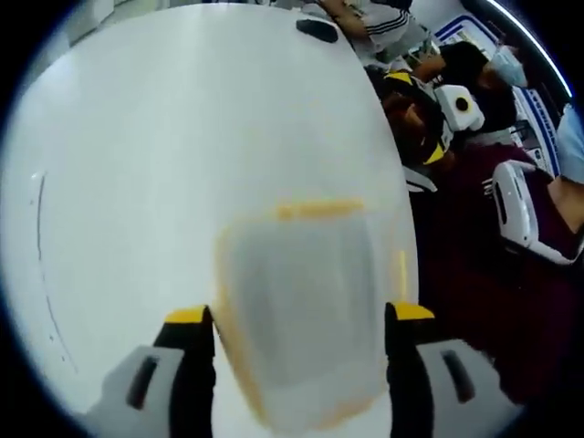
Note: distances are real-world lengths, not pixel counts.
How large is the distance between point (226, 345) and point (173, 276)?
86 mm

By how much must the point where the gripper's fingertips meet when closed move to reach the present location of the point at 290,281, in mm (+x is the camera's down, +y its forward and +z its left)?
(14, 64, 4)

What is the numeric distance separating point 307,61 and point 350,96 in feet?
0.317

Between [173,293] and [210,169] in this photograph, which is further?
[210,169]

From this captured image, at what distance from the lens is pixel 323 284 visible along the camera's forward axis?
201 millimetres

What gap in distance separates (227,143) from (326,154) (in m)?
0.117

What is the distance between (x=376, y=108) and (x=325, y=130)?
0.146 m

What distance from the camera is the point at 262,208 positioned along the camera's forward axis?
0.189 m

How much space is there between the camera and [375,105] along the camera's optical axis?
0.937ft

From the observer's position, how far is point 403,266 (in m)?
0.253

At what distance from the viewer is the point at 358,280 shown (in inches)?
8.62

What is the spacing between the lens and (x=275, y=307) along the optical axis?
179mm

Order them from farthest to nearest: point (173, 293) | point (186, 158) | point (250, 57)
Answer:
point (250, 57)
point (186, 158)
point (173, 293)

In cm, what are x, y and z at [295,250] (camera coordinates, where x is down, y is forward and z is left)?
(3.3, 19.5, 0.2)

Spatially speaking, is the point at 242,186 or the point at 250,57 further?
the point at 250,57

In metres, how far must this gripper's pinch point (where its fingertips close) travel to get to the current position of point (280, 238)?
0.075

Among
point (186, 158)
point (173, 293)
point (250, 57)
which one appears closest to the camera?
point (173, 293)

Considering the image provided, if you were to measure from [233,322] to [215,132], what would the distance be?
0.197m

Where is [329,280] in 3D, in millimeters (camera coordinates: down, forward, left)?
(70, 205, -37)

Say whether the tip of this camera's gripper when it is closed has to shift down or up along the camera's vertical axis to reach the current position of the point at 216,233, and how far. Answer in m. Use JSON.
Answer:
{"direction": "up", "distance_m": 0.036}

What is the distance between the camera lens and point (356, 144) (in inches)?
9.77

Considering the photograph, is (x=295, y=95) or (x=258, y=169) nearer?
(x=258, y=169)

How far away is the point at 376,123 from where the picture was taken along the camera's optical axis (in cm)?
27.5

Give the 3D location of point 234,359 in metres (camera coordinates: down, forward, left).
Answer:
(0.148, 0.153, 0.066)

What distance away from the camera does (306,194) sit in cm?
20.8

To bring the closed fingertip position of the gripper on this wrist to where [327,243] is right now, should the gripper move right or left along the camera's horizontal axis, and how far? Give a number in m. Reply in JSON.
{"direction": "right", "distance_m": 0.036}

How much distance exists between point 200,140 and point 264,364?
251 mm
